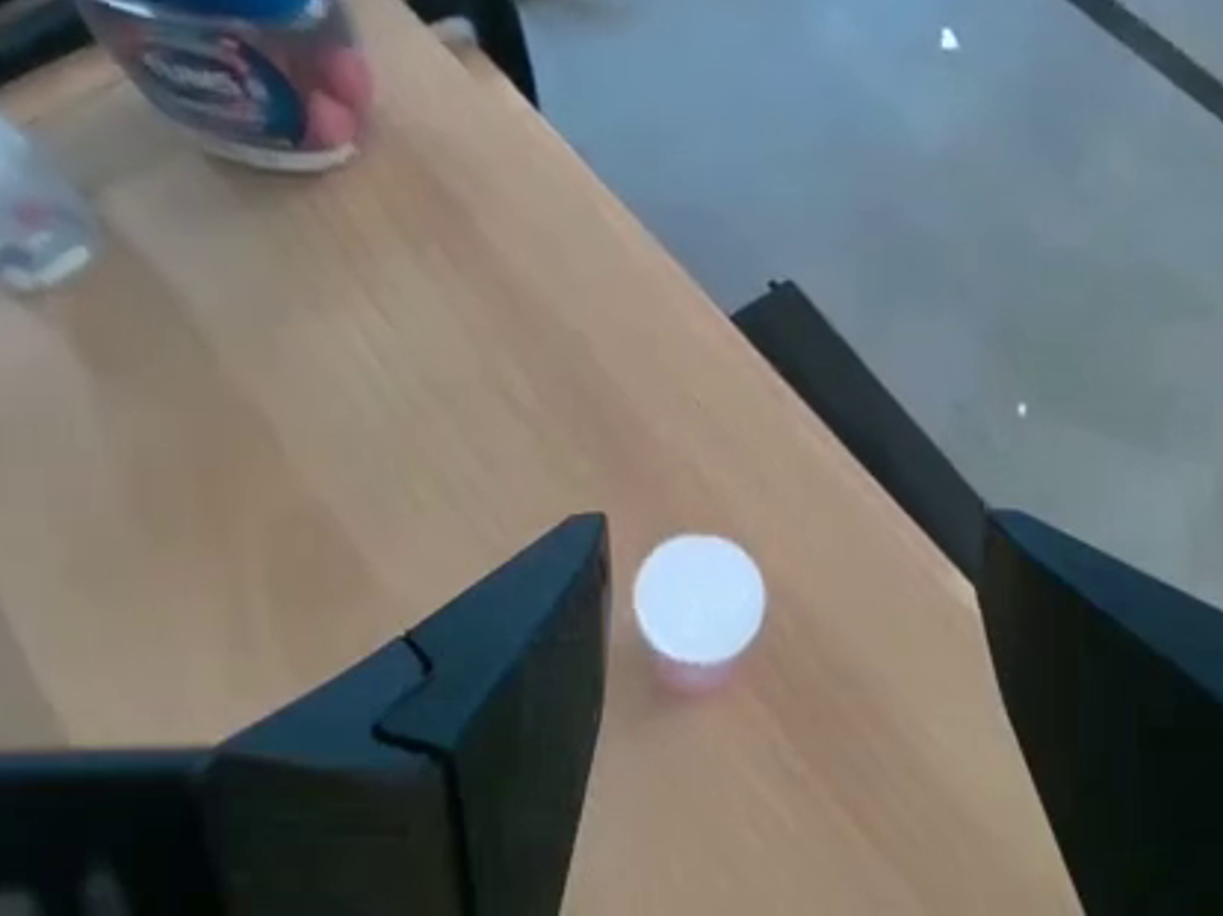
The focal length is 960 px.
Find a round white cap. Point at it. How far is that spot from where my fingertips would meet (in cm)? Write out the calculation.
Where the fingertips would meet: at (814, 549), depth ≈ 10.9 cm
Round white cap: at (695, 580), depth ≈ 19.2 cm
Ahead = object depth - fingertip depth = 19.2 - 10.9 = 8.3 cm
Right of the fingertips ≈ -1.6 cm
Down from the fingertips ≈ 2.1 cm
Total distance = sqrt(ahead^2 + right^2 + down^2) = sqrt(8.3^2 + (-1.6)^2 + 2.1^2) = 8.7 cm
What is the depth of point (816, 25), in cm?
167.9
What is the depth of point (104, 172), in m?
0.299
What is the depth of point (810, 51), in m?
1.651
